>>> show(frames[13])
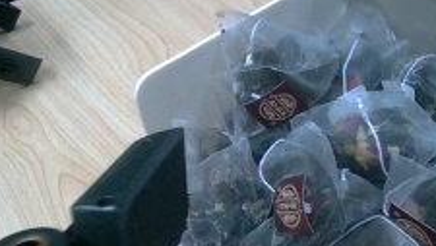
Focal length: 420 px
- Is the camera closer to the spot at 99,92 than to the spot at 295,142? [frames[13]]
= No.
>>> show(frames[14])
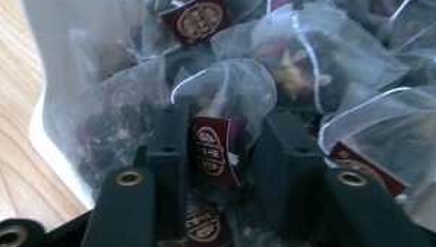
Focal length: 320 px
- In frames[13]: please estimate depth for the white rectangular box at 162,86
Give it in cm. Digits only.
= 17
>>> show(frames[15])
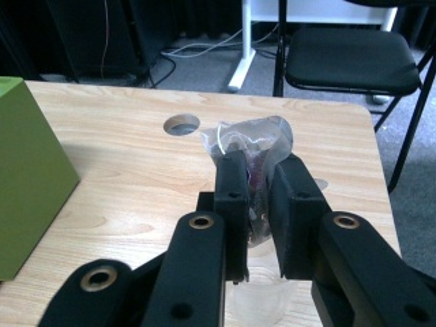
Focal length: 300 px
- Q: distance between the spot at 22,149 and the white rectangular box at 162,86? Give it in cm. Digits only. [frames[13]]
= 18
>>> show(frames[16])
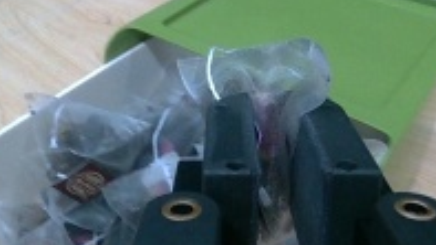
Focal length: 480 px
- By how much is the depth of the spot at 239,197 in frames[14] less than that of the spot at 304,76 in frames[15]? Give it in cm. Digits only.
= 73
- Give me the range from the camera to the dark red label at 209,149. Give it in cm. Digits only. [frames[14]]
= 9
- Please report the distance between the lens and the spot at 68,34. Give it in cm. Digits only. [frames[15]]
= 132
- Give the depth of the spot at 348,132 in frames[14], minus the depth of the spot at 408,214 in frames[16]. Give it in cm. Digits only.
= 3
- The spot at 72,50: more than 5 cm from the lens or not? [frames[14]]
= Yes.
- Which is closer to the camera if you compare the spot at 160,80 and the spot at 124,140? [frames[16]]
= spot at 124,140
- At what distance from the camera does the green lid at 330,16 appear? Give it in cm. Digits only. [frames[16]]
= 25
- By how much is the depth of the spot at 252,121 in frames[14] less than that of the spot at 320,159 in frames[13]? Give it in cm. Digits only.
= 5
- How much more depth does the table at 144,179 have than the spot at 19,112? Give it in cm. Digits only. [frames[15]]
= 8
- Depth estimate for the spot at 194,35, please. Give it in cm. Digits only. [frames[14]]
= 11
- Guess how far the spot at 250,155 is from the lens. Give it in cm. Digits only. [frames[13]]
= 17
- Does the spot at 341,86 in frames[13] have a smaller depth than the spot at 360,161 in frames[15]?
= Yes.
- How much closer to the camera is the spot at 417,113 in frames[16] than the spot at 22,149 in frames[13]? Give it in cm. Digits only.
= 12
